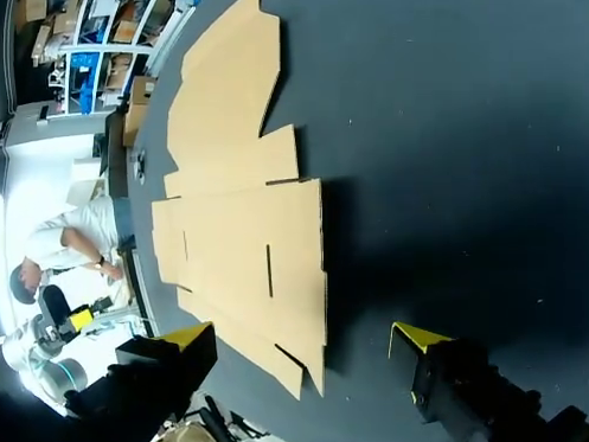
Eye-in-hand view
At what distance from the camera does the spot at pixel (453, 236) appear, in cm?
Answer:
10.1 centimeters
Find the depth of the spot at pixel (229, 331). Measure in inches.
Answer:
10.5 inches
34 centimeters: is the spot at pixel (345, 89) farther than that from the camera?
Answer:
No
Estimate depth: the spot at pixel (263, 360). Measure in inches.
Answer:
8.8 inches
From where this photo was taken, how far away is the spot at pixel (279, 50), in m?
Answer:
0.166 meters
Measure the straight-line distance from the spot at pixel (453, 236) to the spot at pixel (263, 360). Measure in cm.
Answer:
21.0 centimeters
